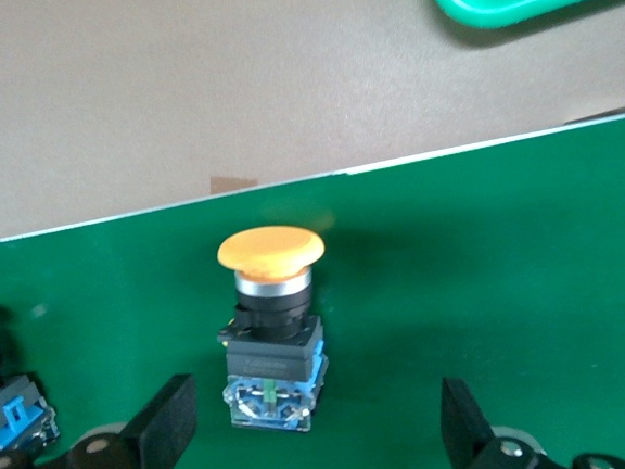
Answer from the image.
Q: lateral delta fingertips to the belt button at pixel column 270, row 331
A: left by 1.9 centimetres
